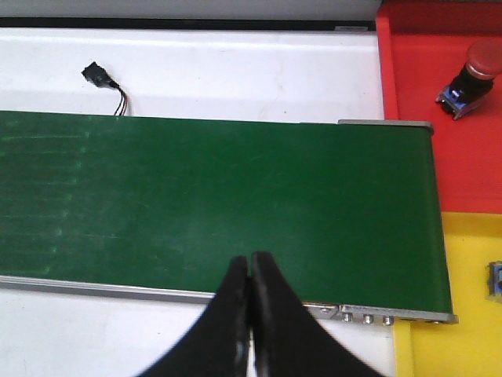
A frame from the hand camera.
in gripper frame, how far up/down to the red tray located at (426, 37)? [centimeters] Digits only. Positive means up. +7
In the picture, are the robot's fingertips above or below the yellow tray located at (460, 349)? above
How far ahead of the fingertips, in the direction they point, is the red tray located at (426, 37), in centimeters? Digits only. 37
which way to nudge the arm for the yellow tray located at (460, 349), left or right right
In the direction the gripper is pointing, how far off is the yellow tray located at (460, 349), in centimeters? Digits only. 14
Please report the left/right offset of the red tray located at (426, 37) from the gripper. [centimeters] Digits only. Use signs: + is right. +20
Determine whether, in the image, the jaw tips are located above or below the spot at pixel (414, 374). above
